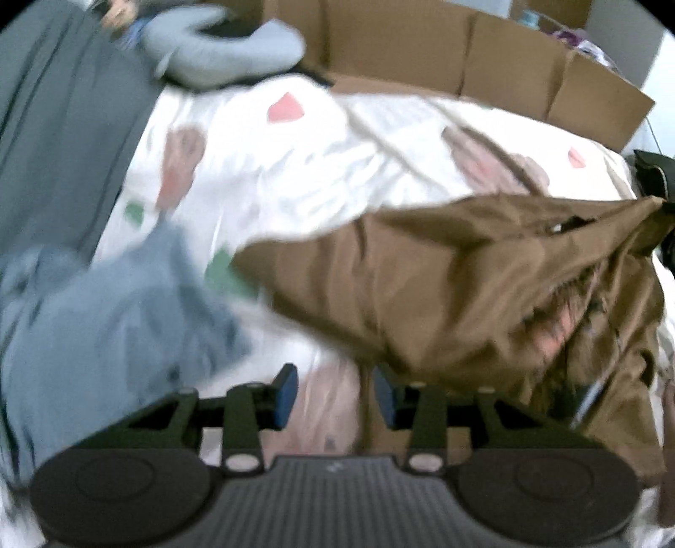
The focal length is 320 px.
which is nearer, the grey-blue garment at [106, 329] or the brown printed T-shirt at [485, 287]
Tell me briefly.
That would be the grey-blue garment.
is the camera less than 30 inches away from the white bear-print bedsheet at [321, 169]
yes
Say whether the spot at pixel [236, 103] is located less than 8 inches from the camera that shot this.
no
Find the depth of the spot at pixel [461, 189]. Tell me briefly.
Depth: 15.5 inches.
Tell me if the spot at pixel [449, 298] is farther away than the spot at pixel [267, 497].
yes
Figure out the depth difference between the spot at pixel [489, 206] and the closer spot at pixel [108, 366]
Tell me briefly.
Approximately 5.4 inches.
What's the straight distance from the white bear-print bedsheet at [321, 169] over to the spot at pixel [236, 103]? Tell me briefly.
6.8 inches or so.
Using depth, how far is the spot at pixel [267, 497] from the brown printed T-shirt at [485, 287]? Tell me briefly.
Around 10.8 inches, point to point.
